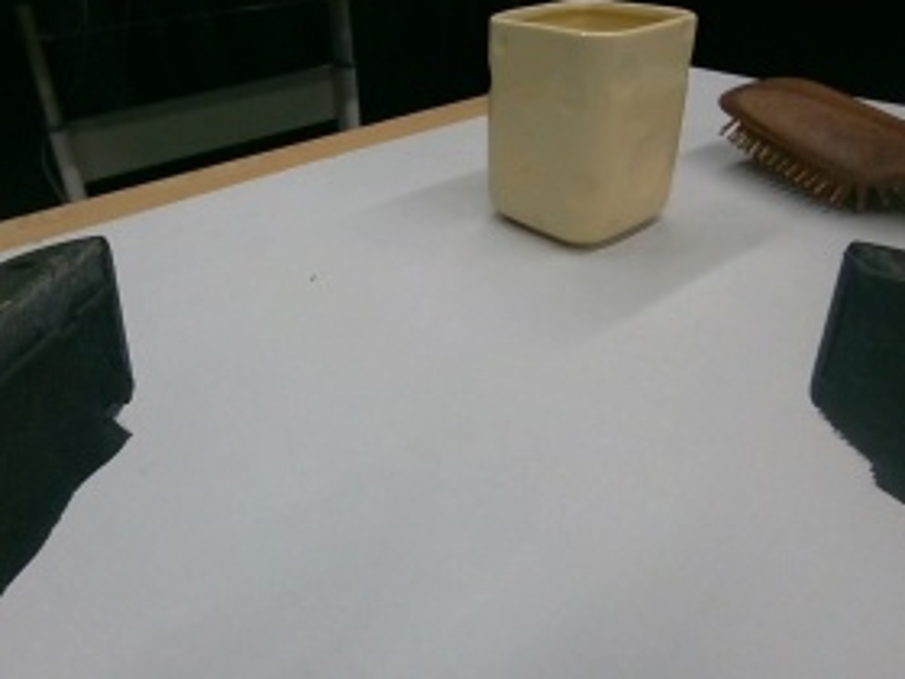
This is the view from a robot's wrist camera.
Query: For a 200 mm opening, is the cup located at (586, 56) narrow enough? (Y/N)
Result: Y.
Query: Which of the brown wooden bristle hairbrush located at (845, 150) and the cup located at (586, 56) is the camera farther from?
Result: The brown wooden bristle hairbrush.
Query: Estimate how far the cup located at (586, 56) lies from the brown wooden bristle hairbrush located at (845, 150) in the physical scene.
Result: Roughly 0.176 m.
